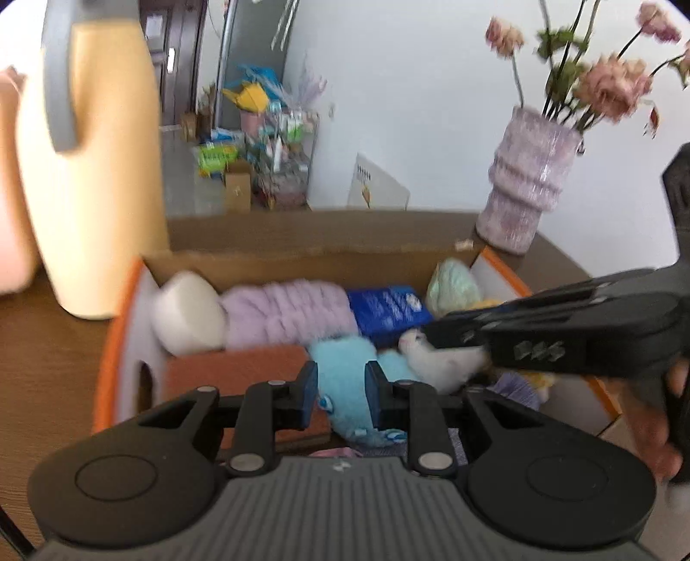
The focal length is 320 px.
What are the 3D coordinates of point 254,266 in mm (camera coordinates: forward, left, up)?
(243, 68, 18)

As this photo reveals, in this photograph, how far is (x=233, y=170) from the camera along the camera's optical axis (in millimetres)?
1872

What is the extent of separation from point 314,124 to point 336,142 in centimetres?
28.4

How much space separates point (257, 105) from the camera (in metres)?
1.97

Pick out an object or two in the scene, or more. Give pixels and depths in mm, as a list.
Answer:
- tall yellow jug (90,172): 162 mm
- white plush (444,358): 219 mm
- blue pack (388,309): 274 mm
- lilac fluffy roll (289,312): 233 mm
- turquoise plush (340,367): 200 mm
- mint plush (453,283): 279 mm

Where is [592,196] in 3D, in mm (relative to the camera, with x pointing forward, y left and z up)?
(490, -503, 187)

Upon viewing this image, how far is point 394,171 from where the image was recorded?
3.709 feet

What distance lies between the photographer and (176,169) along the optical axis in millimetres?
2374

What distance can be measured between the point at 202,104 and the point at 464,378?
4070 millimetres

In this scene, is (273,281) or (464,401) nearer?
(464,401)

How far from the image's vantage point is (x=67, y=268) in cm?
19.5

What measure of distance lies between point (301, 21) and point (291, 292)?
2533 mm

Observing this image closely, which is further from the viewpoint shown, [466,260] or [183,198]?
[183,198]

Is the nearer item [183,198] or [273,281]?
[273,281]

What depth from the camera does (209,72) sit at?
3.02m

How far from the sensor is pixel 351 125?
4.480 ft

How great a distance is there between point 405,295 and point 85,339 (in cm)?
29.3

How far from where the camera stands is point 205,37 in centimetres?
272.2
